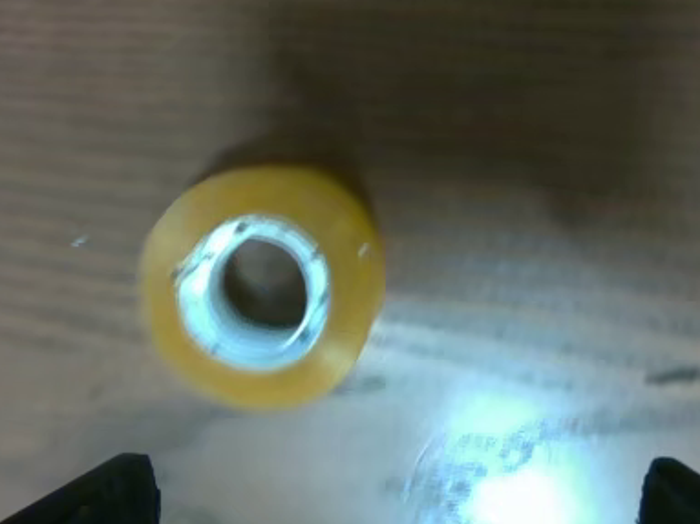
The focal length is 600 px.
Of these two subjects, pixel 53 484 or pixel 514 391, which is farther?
pixel 53 484

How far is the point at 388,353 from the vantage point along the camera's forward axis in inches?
6.01

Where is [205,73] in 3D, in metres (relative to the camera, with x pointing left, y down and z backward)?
(0.034, -0.045, -0.147)

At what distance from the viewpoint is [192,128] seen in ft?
0.492

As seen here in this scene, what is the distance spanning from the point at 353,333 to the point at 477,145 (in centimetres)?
5.2

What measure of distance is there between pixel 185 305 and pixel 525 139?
0.088 metres

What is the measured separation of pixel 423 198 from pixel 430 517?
0.288 ft

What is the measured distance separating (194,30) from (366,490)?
0.415ft

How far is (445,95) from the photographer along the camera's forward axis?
5.40 inches

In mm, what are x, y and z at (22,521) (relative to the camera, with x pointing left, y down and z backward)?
(39, 31, -72)

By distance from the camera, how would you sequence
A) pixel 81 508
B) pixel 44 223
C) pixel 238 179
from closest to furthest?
pixel 81 508 → pixel 238 179 → pixel 44 223

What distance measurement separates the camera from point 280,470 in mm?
166

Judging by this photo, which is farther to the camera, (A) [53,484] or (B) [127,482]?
(A) [53,484]

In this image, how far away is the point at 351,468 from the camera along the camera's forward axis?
6.36 inches

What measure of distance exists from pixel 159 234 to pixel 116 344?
0.046m

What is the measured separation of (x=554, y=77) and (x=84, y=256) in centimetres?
12.7

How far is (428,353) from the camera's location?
15.1cm

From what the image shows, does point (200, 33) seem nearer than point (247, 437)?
Yes

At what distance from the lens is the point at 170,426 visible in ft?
0.555

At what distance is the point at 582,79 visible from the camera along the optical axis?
0.131 metres

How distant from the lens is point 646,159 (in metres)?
0.132

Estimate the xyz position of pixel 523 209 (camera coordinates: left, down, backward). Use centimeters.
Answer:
(-4.1, -1.3, -13.9)

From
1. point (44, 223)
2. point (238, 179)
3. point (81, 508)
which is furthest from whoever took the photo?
point (44, 223)
